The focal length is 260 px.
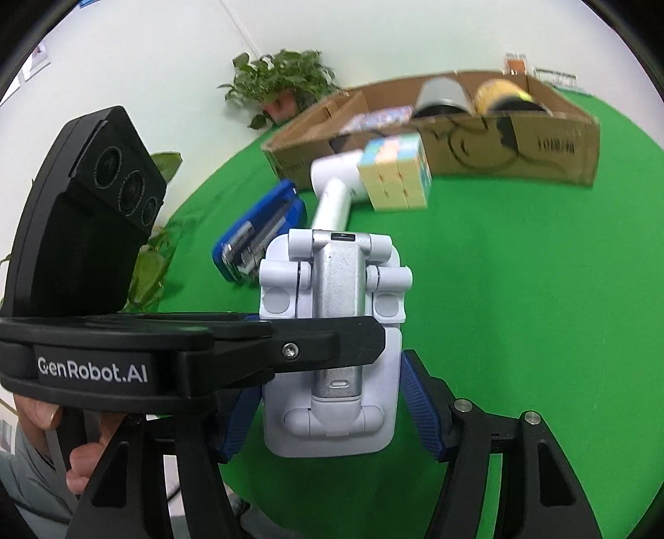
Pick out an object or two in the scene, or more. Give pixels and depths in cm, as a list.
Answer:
- open brown cardboard box (519, 141): 19.3 cm

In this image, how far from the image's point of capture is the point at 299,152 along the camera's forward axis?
320mm

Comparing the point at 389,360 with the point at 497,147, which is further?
the point at 497,147

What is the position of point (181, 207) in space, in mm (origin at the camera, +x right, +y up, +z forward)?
(-491, 256, 687)

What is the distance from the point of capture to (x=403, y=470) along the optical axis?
128 millimetres

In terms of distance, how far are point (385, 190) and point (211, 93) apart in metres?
1.038

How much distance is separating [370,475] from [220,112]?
1.219 meters

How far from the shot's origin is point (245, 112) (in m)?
0.932

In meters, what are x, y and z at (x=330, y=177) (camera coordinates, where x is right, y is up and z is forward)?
(-0.005, 0.123, 0.268)

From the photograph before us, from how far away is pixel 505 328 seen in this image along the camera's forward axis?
15.6cm

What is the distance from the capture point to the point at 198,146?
2.546 feet

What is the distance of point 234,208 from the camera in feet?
1.488

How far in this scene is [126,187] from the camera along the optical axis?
0.066 metres

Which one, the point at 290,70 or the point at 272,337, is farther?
the point at 290,70

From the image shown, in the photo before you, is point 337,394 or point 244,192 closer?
point 337,394

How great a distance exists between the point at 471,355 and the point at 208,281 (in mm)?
328

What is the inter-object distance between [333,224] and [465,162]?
18.1 cm

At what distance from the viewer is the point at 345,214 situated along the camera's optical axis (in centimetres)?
25.2
